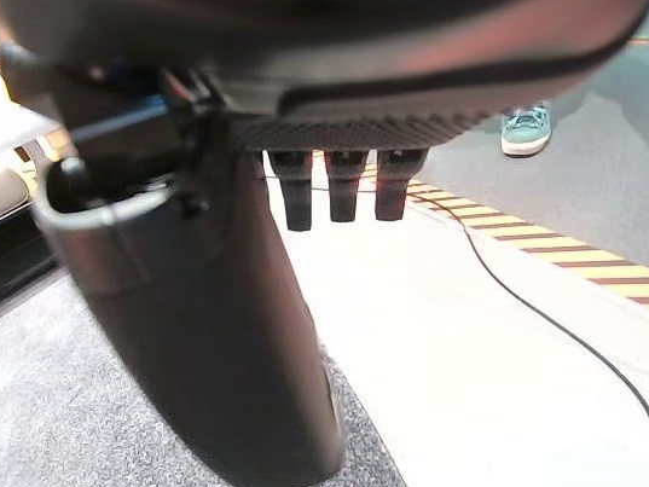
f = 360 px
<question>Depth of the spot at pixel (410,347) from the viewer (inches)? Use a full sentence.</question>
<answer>The distance between the camera and the spot at pixel (410,347) comes out to 19.2 inches.</answer>
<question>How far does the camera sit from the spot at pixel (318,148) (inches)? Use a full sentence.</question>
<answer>The range from the camera to the spot at pixel (318,148) is 2.7 inches.</answer>
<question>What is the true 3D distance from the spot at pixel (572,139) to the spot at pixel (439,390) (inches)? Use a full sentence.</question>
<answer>A string stretched from the spot at pixel (572,139) to the spot at pixel (439,390) would measure 27.9 inches.</answer>
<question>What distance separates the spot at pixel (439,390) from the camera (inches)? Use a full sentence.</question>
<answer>The camera is separated from the spot at pixel (439,390) by 16.9 inches.</answer>
